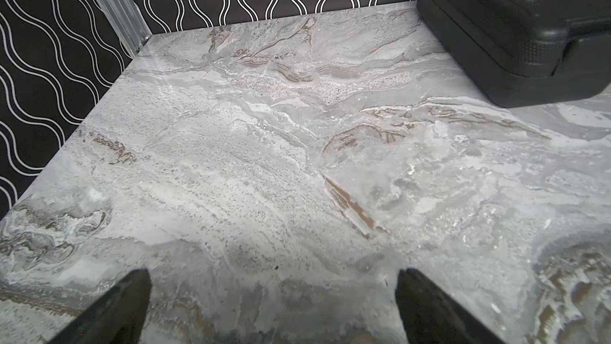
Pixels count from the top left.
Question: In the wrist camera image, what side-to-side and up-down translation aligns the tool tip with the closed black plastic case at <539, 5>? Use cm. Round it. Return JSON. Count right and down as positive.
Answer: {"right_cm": 18, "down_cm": -8}

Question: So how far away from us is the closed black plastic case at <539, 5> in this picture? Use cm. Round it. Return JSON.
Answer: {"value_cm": 18}

